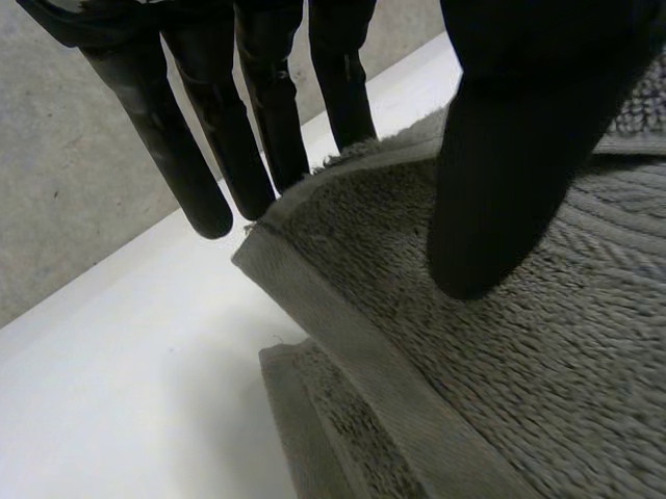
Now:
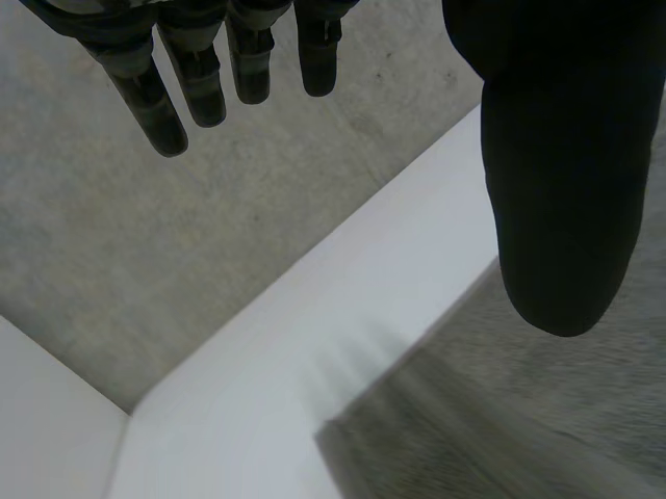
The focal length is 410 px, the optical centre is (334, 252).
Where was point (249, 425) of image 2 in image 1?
out of view
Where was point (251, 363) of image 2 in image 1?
[18, 369]
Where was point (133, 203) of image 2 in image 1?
out of view
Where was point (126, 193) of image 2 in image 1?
out of view
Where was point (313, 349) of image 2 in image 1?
[109, 338]
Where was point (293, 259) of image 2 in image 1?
[108, 250]
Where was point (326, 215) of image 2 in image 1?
[153, 201]
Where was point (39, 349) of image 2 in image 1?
out of view
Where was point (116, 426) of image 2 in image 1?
out of view
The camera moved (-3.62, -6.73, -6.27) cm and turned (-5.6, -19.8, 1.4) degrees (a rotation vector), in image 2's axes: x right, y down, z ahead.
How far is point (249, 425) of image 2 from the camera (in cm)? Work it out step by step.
In image 1: out of view, so can't triangulate
Depth ≈ 40.5 cm
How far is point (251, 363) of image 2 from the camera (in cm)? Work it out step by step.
In image 1: (18, 369)
Lens distortion: small
Corrected for the turn = (18, 369) rotated by (5.6, 19.8, -1.4) degrees = (208, 316)
Shift in y = 316 - 363 = -47 px
Pixels from centre = 316 - 252 = 64 px
Depth = (focal length * move down - pixels from centre * move ahead) / shift = (410 * (-6.73) - 64 * (-6.27)) / (-47) = (-2759.3 - (-401.28)) / (-47) = -2358.02 / (-47) = 50.2 cm
